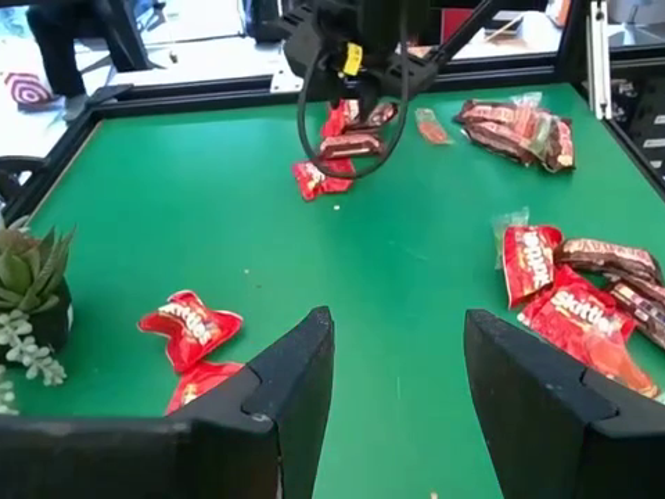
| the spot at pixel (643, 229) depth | 43 cm. |
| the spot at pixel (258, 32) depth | 289 cm. |
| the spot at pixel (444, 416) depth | 32 cm. |
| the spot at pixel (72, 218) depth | 53 cm. |
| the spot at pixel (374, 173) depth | 54 cm. |
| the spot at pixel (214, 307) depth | 42 cm. |
